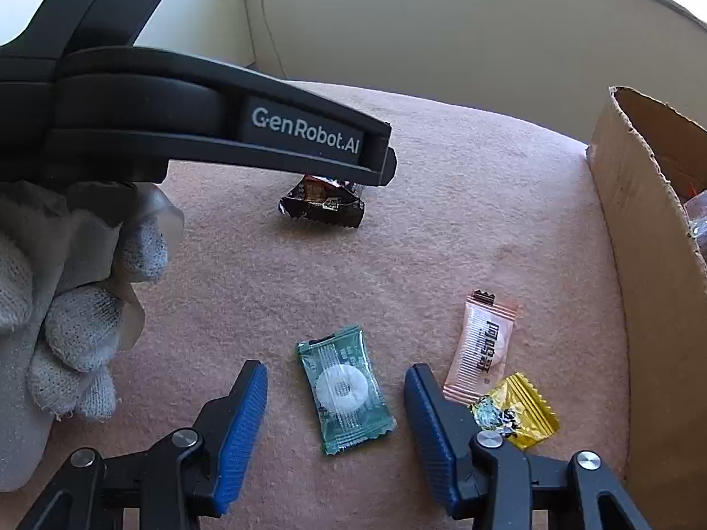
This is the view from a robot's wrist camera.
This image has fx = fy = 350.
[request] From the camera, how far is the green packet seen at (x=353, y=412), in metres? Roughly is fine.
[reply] approximately 0.11 metres
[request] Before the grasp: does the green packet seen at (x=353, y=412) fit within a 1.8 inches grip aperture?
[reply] yes
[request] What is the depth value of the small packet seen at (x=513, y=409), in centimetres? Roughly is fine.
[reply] approximately 10 centimetres
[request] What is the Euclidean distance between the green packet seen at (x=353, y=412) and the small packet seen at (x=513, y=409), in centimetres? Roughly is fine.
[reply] approximately 6 centimetres
